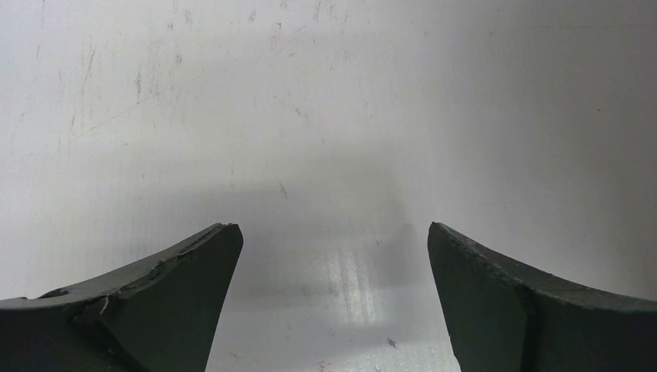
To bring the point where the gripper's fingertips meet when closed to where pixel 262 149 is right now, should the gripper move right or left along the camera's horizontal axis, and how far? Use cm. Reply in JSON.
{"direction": "left", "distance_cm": 3.9}

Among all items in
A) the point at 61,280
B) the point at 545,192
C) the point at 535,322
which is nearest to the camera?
the point at 535,322

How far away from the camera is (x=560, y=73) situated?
0.23 metres

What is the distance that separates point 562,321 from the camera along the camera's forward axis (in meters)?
0.06

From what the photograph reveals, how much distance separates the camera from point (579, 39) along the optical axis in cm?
24.0

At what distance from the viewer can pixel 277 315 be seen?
16.7 centimetres

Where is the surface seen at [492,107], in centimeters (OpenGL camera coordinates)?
(10.3, 5.3, -21.7)

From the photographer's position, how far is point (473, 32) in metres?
0.23

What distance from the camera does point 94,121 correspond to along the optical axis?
191 millimetres

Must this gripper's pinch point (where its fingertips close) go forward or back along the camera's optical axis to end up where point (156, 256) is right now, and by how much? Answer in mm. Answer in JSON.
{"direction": "back", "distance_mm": 48}

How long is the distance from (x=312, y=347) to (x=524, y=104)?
198 millimetres

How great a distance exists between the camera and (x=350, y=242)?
0.18 m

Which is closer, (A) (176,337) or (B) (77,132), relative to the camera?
(A) (176,337)

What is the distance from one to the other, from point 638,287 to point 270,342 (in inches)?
8.10

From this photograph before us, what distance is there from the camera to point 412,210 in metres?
0.19

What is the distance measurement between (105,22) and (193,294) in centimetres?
20.3

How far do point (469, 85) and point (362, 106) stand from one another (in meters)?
0.07

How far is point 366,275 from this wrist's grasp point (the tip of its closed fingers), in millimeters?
42

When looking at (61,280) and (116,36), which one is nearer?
(61,280)

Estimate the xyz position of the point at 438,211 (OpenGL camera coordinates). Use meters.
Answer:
(0.059, -0.013, -0.191)

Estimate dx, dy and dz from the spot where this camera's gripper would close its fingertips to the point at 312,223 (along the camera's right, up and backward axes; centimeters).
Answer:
(-1.0, 0.0, -3.3)

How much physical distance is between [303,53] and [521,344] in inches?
7.75

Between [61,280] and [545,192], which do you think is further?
[545,192]

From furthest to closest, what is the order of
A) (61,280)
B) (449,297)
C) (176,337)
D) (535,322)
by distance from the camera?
(61,280)
(449,297)
(176,337)
(535,322)

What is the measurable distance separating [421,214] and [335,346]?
83 mm

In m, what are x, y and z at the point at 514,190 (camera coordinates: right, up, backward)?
(0.107, -0.001, -0.199)

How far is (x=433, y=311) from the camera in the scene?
174 millimetres
